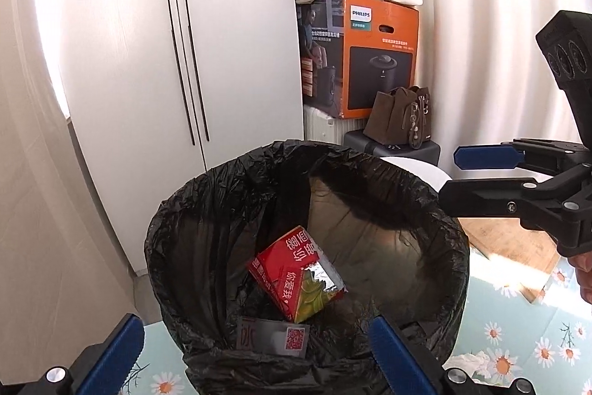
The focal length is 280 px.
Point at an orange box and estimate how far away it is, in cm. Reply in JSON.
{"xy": [358, 44], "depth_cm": 81.1}
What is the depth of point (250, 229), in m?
0.318
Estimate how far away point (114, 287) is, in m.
0.940
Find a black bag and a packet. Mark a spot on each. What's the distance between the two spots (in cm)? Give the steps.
Black bag: at (375, 219), depth ≈ 27.7 cm
Packet: at (292, 268), depth ≈ 33.6 cm
Gap across the image ≈ 10.0 cm
Depth gap = 33.6 − 27.7 = 5.9 cm
Distance = √(gap across the image² + depth gap²) = √(10.0² + 5.9²) = 11.6 cm
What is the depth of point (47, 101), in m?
0.651
